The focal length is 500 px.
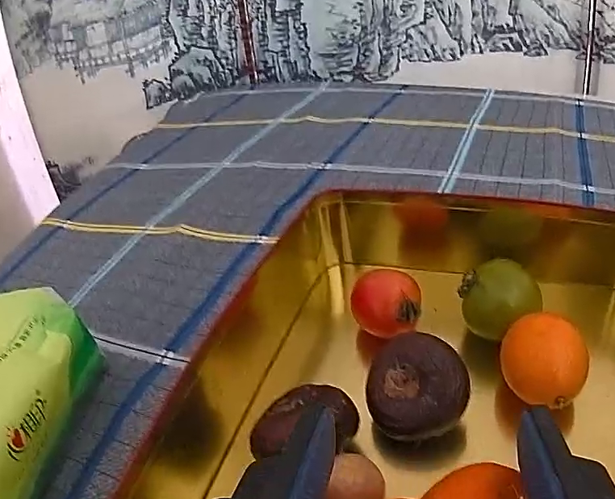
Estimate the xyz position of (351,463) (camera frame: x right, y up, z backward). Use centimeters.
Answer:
(1.2, -7.0, -15.2)

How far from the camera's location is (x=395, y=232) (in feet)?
0.832

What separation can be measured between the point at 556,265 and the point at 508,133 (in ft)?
0.741

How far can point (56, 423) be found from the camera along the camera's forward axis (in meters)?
0.196

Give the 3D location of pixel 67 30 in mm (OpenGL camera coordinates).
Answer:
(-433, 373, -727)

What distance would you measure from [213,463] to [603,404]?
6.34 inches

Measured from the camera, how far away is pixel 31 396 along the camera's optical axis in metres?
0.183

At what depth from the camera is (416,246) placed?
0.835ft

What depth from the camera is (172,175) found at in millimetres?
445

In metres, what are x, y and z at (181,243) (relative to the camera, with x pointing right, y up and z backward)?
(-0.088, 0.005, -0.338)

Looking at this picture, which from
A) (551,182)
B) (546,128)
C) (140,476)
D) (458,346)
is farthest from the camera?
(546,128)

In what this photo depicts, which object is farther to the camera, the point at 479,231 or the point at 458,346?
the point at 479,231

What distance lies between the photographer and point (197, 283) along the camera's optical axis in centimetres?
29.4

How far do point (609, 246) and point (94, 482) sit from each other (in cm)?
26.3

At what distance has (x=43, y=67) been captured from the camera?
0.777 metres

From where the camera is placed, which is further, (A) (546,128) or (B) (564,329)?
(A) (546,128)

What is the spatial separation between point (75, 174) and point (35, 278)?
0.639m

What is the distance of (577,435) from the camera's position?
0.534 feet

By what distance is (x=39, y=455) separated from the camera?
0.182 metres

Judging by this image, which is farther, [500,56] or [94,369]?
[500,56]

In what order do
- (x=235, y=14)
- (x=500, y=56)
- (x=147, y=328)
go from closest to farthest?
(x=147, y=328) < (x=500, y=56) < (x=235, y=14)

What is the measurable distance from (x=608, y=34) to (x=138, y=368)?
689 mm

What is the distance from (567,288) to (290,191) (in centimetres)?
21.5
